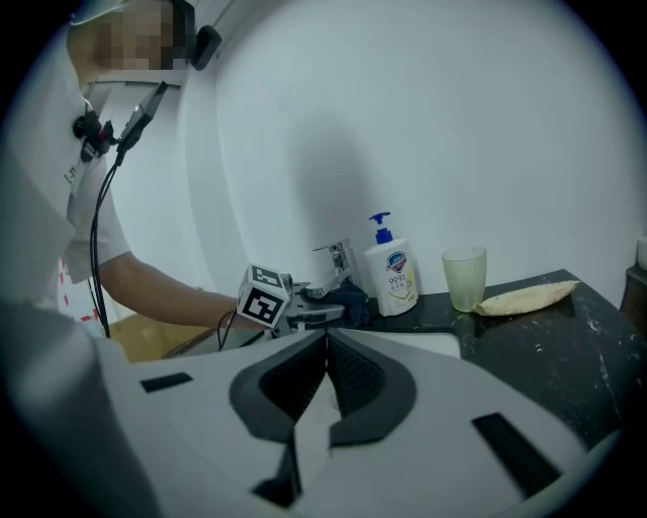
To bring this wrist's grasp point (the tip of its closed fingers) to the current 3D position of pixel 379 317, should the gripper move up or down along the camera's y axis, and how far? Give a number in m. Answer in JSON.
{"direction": "down", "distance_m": 0.078}

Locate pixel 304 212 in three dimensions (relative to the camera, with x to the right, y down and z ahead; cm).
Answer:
(-6.3, -13.8, 46.9)

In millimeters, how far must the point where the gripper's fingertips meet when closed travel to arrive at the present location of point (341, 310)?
183

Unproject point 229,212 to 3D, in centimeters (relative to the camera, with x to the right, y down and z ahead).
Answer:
(-48.4, -22.2, 69.0)

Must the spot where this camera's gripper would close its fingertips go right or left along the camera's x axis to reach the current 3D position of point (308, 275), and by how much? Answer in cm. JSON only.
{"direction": "left", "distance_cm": 4.9}

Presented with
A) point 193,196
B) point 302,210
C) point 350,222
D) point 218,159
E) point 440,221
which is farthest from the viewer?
point 218,159

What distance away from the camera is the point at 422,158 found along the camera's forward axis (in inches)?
10.43

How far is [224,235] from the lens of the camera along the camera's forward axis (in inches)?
25.90

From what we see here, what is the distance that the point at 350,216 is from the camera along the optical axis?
394 mm

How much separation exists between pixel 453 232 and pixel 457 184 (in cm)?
10.2

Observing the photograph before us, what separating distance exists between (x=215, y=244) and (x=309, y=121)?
0.630m

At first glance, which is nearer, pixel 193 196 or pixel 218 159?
pixel 193 196

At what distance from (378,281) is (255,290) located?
0.220 metres

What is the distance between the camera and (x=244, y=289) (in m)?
0.210

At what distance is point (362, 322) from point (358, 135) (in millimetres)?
444

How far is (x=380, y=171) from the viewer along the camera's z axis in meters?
0.322

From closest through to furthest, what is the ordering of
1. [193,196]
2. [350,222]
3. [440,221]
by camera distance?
[440,221]
[350,222]
[193,196]

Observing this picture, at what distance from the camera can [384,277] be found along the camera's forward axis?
0.902 ft

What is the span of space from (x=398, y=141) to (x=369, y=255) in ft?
0.898

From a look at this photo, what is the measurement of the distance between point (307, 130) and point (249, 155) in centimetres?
32.5

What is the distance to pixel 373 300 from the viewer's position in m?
0.381

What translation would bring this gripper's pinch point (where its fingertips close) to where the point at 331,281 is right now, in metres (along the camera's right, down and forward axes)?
(0.019, -0.005, 0.180)

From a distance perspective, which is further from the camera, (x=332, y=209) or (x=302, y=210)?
(x=302, y=210)

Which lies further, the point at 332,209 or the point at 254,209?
the point at 254,209

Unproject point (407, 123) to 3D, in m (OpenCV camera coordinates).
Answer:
(0.187, -0.299, 0.253)

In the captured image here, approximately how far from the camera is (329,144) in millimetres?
365

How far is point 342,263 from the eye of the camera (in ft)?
1.122
